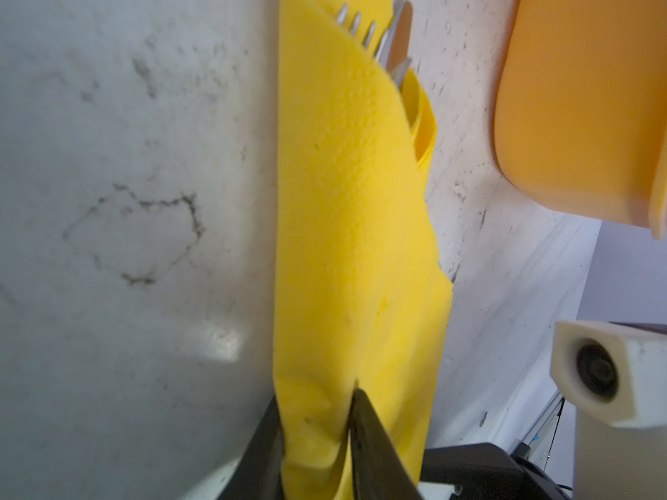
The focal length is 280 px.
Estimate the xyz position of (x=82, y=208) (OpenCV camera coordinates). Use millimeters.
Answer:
(-49, -8, 53)

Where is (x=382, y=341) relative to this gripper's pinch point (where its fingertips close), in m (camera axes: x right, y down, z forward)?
(0.023, -0.018, 0.012)

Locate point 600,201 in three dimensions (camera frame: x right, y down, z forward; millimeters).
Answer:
(120, -21, 132)

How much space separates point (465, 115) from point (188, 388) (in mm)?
147

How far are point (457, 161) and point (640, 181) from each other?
64 millimetres

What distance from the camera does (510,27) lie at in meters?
0.140

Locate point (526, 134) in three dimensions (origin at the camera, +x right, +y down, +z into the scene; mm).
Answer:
(89, -50, 134)

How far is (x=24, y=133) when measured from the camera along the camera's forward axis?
0.046m

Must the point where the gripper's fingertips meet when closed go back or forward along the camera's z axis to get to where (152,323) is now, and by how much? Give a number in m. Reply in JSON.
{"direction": "back", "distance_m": 0.029}

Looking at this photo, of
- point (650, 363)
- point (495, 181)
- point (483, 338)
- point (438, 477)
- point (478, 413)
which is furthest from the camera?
point (478, 413)

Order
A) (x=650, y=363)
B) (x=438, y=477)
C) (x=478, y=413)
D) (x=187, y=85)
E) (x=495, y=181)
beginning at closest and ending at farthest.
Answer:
(x=187, y=85) → (x=650, y=363) → (x=438, y=477) → (x=495, y=181) → (x=478, y=413)

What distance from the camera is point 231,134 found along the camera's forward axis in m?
0.067

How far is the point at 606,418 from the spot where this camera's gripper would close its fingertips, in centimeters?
10.7

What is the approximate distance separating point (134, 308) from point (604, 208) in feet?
0.619

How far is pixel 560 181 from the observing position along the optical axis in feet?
0.447

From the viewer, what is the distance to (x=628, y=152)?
0.354 feet

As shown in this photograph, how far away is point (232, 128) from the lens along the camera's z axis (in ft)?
0.219

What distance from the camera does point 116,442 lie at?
0.066m

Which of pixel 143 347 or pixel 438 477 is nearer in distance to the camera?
pixel 143 347

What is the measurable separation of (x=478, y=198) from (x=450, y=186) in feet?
0.106

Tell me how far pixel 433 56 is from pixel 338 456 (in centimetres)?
13.4

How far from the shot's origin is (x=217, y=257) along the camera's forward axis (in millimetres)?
72

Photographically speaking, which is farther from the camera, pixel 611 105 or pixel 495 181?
pixel 495 181

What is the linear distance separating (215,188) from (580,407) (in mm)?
157

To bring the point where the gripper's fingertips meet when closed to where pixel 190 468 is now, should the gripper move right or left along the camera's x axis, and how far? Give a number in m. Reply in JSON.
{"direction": "left", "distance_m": 0.037}

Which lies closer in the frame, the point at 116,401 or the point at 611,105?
the point at 116,401

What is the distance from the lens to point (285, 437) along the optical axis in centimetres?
8.1
